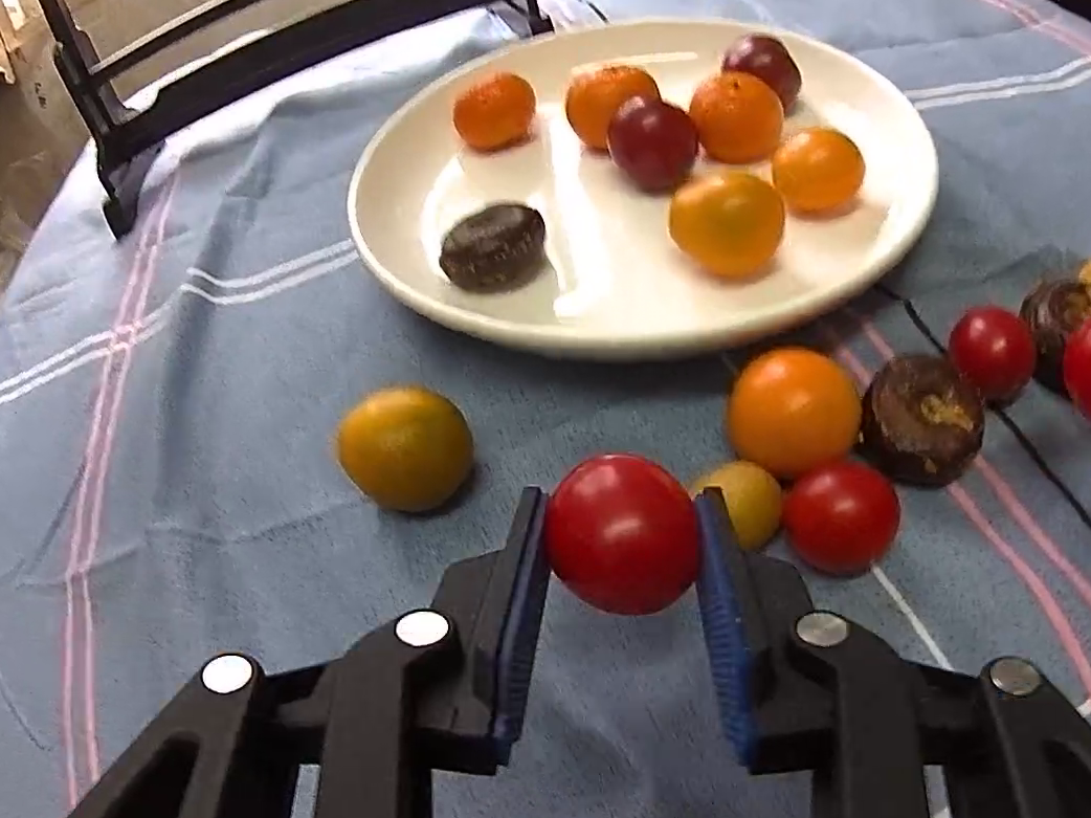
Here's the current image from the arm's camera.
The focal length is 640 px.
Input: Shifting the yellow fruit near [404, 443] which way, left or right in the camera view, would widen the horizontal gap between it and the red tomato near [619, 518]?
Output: Left
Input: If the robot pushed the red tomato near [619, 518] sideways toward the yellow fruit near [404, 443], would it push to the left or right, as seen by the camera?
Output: Left
